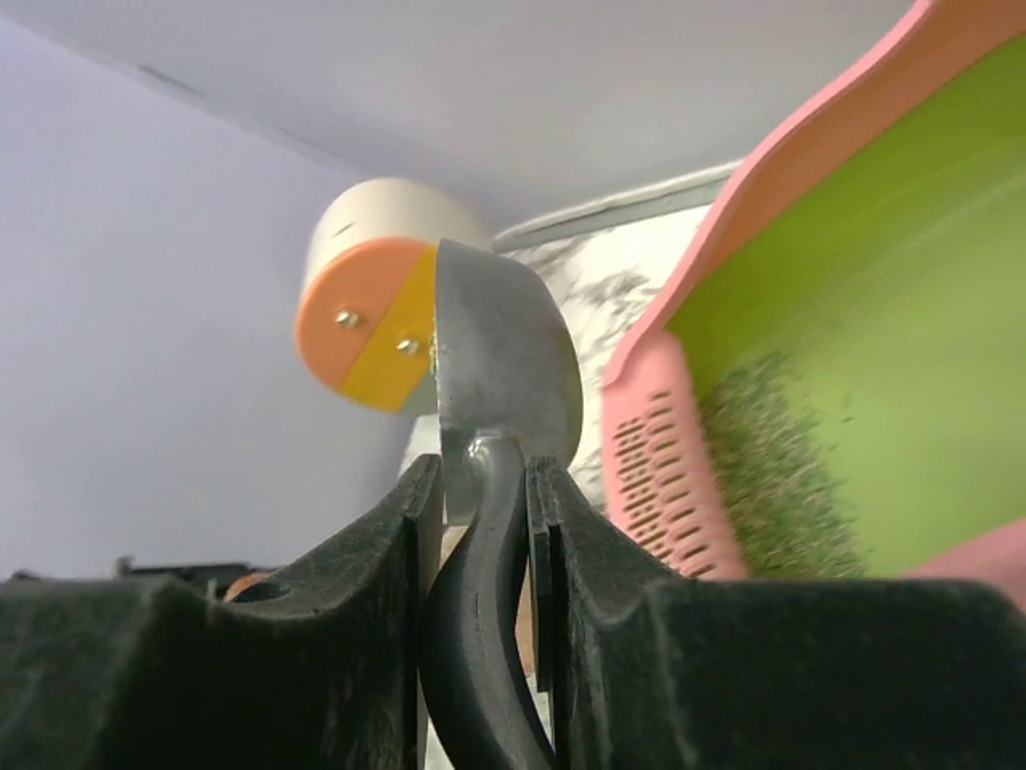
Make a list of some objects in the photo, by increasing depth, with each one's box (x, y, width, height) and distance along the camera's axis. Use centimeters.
pink plastic basket: [603, 0, 423, 579]; 39.0 cm
white orange cylindrical container: [295, 178, 194, 237]; 68.5 cm

